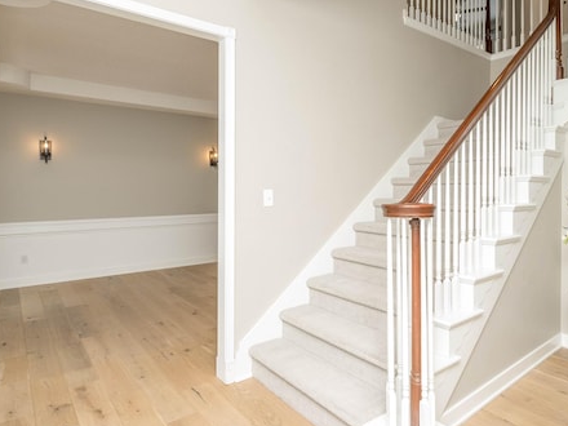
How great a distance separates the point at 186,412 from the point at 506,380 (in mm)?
1988

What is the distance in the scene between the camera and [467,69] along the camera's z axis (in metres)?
4.14

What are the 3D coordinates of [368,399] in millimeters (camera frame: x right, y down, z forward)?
(439, 949, 2027)

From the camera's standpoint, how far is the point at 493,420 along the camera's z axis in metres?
2.15

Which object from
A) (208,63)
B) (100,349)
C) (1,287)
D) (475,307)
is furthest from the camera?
(1,287)

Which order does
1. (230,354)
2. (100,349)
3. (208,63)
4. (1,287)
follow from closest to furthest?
(230,354)
(100,349)
(208,63)
(1,287)

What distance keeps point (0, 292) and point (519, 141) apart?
5685 millimetres

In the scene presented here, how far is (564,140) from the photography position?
2.97 metres

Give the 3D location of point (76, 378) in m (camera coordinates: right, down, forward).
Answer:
(-1.35, 1.08, 2.77)

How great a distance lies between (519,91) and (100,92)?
15.7 ft

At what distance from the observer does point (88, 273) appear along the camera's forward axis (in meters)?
5.61

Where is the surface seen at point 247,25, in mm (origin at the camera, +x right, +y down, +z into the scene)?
(-240, -1257, 2567)

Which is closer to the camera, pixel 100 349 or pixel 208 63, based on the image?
pixel 100 349

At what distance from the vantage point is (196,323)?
3731mm

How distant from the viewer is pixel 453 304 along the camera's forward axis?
2148 millimetres

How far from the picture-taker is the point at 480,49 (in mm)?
4283

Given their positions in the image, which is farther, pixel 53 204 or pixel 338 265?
pixel 53 204

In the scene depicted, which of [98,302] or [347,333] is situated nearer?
[347,333]

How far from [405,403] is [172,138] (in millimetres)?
5437

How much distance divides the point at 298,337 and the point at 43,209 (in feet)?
14.0

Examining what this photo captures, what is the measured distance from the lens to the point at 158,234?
243 inches

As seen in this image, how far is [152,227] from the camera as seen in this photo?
6114 mm

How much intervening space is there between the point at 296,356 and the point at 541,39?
3.00m
